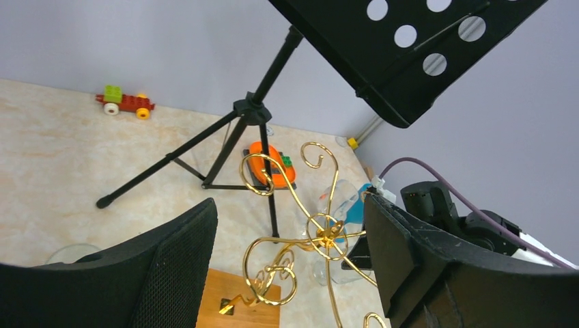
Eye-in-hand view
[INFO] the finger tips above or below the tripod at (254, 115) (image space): Below
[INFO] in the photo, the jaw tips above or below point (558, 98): Below
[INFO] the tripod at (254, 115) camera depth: 47.8 cm
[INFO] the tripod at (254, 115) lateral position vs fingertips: Left by 6.5 cm
